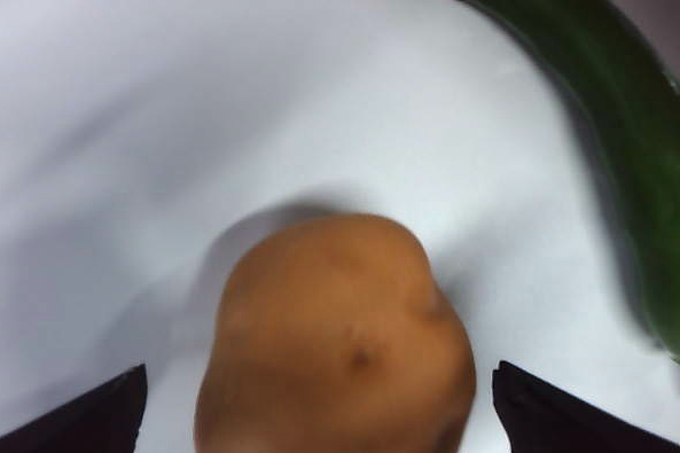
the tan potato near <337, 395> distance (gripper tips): 1.1 in
